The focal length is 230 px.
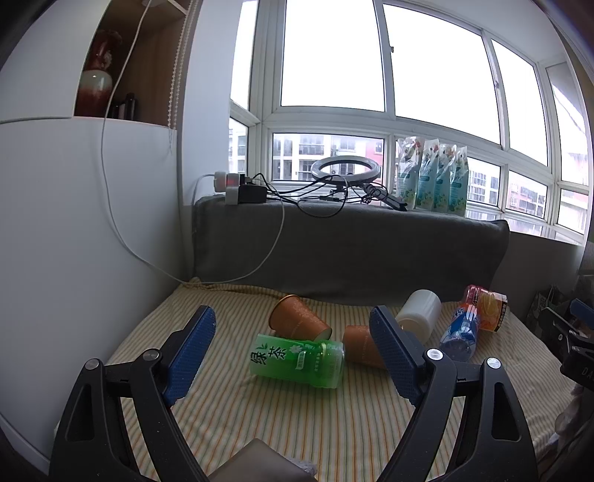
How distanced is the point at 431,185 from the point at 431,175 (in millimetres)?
32

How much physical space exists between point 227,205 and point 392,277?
424 mm

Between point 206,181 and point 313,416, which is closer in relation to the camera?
point 313,416

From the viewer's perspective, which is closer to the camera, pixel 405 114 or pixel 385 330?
pixel 385 330

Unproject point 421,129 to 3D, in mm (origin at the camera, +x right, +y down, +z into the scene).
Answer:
(748, -683, 1049)

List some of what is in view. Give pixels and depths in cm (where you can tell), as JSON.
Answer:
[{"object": "white cabinet", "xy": [74, 223]}, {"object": "green tea cup", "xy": [297, 360], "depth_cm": 25.7}, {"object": "orange cup", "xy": [297, 321], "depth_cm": 33.4}, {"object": "orange-pink cup", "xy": [486, 308]}, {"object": "white cup", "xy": [420, 312], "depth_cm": 31.5}, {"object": "blue cup", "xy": [460, 334], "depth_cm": 26.1}]

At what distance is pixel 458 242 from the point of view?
456 millimetres

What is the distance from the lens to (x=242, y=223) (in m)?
0.516

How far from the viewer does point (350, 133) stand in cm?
112.6

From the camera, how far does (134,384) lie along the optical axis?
52 mm

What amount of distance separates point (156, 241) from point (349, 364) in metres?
0.474

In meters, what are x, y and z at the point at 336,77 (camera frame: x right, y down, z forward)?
(0.252, -0.974, 1.033)

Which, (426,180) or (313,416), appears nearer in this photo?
(313,416)

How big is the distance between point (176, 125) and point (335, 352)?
1.972 ft

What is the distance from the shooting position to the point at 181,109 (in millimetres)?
462

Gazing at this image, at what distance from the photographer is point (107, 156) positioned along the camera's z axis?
28.4cm

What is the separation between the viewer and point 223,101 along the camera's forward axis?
669mm

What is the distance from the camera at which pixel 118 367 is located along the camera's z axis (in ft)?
0.199
